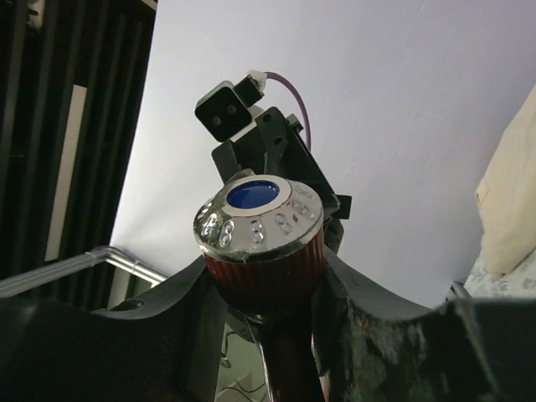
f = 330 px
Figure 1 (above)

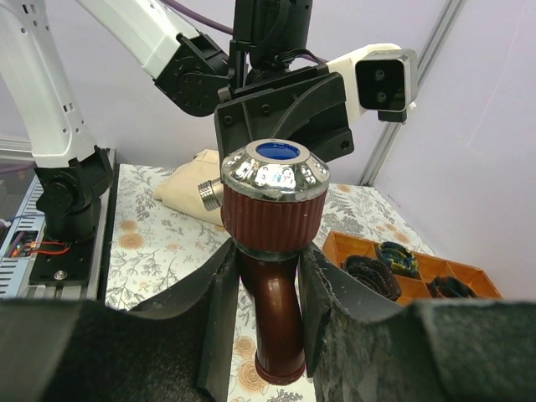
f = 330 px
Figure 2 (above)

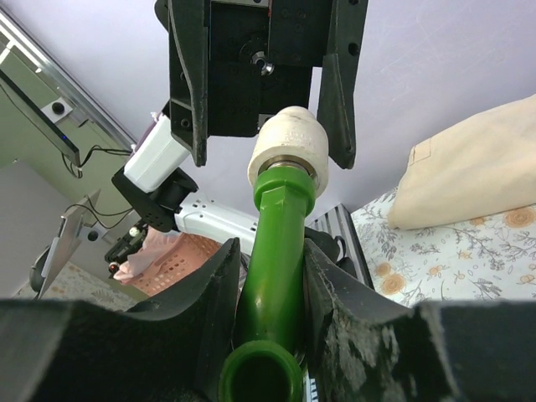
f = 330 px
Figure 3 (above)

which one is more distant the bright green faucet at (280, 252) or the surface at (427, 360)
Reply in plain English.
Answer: The bright green faucet at (280, 252) is further away.
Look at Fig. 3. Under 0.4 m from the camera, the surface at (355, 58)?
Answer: yes
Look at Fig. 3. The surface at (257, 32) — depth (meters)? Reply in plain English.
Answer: 0.221 m.
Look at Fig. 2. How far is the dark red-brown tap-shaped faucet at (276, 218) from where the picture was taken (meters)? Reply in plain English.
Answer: Roughly 0.105 m.
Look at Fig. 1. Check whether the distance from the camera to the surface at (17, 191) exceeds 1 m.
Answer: yes
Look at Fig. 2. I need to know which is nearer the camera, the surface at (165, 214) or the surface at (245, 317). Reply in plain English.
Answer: Going with the surface at (245, 317).
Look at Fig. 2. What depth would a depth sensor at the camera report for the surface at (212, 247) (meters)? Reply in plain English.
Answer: Roughly 0.581 m from the viewpoint.
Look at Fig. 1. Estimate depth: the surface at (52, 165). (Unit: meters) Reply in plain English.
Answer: About 1.969 m.
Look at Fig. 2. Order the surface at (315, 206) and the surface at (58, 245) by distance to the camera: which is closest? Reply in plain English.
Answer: The surface at (315, 206) is closer.
